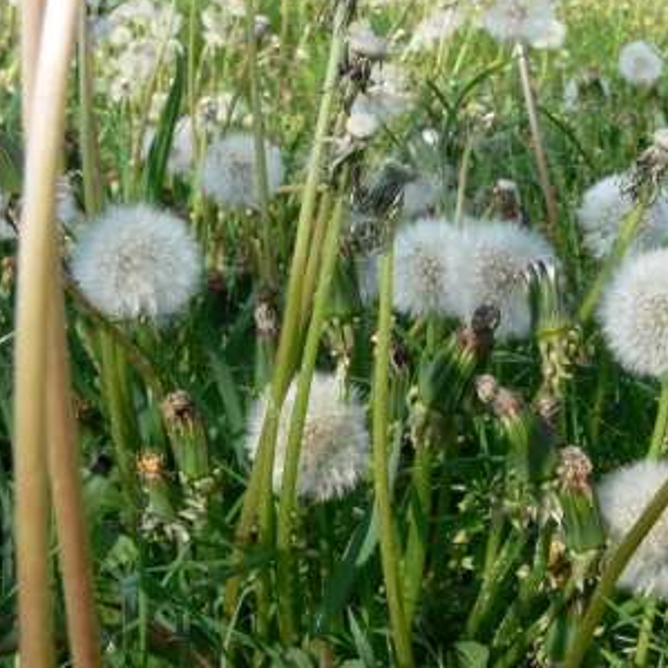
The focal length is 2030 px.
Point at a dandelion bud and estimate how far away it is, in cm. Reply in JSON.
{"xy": [577, 501], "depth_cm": 57.1}
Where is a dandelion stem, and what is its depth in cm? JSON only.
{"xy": [293, 298], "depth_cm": 59.3}
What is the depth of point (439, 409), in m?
0.617
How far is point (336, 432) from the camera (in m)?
0.634
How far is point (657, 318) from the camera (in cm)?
62.3
